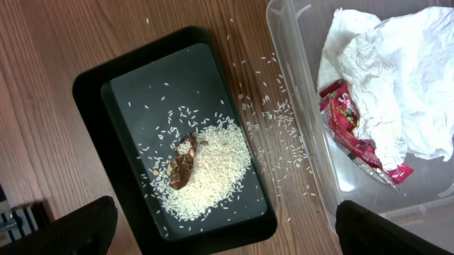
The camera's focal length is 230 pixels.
1. Give the vertical distance between the gripper's pointing direction and the black tray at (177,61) in the hand-mounted camera view. Give it in centimeters.
up by 2.0 centimetres
2. Relative to the gripper, how far over to the left or right is the black tray? Give it in centimeters.
left by 6.5 centimetres
3. I need to line up with the brown food scrap at (181,163). How far sideways? Give it in centimeters.
left by 5.9 centimetres
